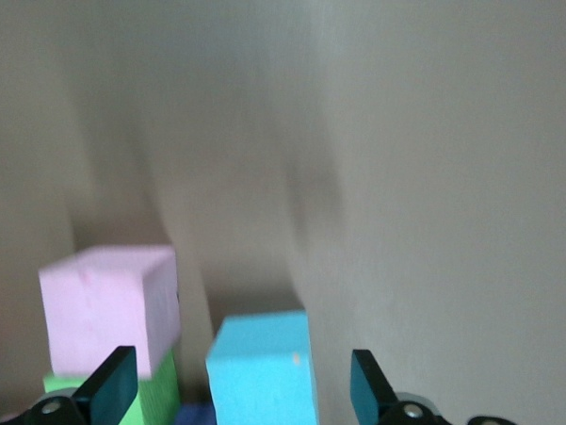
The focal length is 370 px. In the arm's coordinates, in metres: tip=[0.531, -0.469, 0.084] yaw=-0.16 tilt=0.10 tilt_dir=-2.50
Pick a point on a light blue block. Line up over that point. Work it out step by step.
Light blue block: pixel (259, 362)
Where the gripper would land: (261, 298)
Gap right in the picture ≈ 0.004 m
Gap up in the picture ≈ -0.014 m
Picture right, in the arm's axes = (cos(yaw), sin(yaw)) = (cos(-0.16), sin(-0.16)) = (0.987, -0.159)
Picture up, in the arm's axes = (-sin(yaw), cos(yaw)) = (0.159, 0.987)
Move = gap right × picture right + gap up × picture up = 0.004 × (0.987, -0.159) + (-0.014) × (0.159, 0.987) = (0.002, -0.014) m
New position = tip + move = (0.531, -0.469) + (0.002, -0.014) = (0.533, -0.483) m
Distance to move = √(0.002² + (-0.014)²) = 0.014 m
Lined up already (within 0.02 m)? 0.014 < 0.02, so yes
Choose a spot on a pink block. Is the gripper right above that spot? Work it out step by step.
Pink block: pixel (108, 296)
Where the gripper would land: (261, 298)
Gap right in the picture ≈ -0.077 m
Gap up in the picture ≈ 0.022 m
Picture right, in the arm's axes = (cos(yaw), sin(yaw)) = (cos(-0.16), sin(-0.16)) = (0.987, -0.159)
Picture up, in the arm's axes = (-sin(yaw), cos(yaw)) = (0.159, 0.987)
Move = gap right × picture right + gap up × picture up = -0.077 × (0.987, -0.159) + 0.022 × (0.159, 0.987) = (-0.073, 0.034) m
New position = tip + move = (0.531, -0.469) + (-0.073, 0.034) = (0.458, -0.435) m
Distance to move = √((-0.073)² + 0.034²) = 0.081 m
Lined up (within 0.02 m)? 0.081 ≥ 0.02, so no
